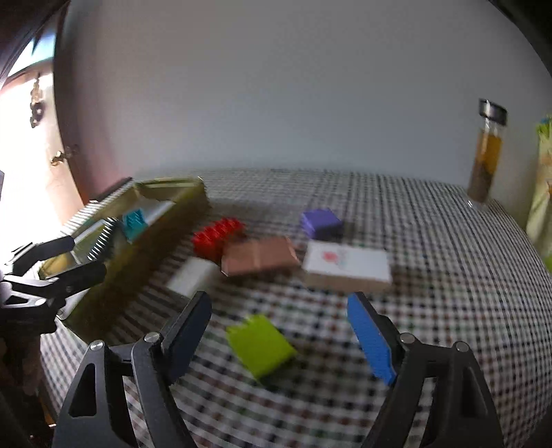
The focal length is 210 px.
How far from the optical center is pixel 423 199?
0.30 m

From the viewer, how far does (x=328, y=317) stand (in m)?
0.16

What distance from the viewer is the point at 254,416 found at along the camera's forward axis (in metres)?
0.10

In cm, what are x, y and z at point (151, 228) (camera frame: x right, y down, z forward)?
(-14.4, -0.9, 21.0)

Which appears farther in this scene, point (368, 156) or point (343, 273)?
point (368, 156)

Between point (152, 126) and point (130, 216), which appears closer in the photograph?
point (130, 216)

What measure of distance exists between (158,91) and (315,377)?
0.66 meters

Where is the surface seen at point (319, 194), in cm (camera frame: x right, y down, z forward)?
(6.8, -6.7, 33.2)

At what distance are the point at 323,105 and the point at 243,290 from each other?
36.4 centimetres

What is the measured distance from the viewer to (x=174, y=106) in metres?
0.42

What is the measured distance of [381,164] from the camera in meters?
0.38

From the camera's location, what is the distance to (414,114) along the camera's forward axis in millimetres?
297

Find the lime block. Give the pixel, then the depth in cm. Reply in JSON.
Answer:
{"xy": [260, 344], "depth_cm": 11.9}

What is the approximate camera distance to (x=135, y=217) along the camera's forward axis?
9.58 inches

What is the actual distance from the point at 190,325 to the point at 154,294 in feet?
0.48

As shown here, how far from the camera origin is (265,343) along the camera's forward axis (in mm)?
120

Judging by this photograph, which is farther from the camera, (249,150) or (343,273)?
(249,150)

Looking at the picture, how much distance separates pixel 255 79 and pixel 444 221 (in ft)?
1.43
